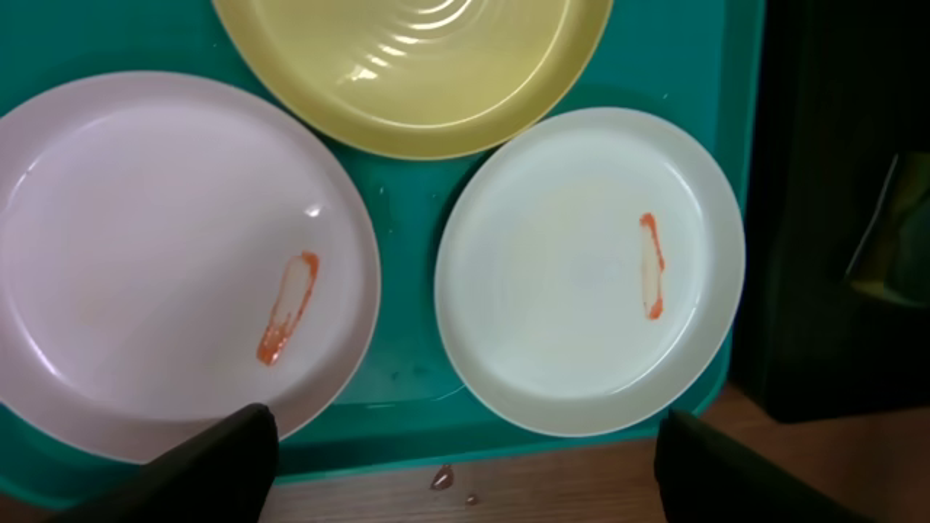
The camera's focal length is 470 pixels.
Which sideways move, left or right, gets the gripper away from the plates at pixel (590,269)?
left
Picture-wise, does getting the plates at pixel (590,269) to the tray at pixel (683,58) require moving it down or up?
up
Tell me if the gripper is on the right or left side of the tray at pixel (683,58) as shown in the photo.
left
Does pushing the gripper 50 cm ahead make its fingertips overshoot the tray at pixel (683,58)?
yes
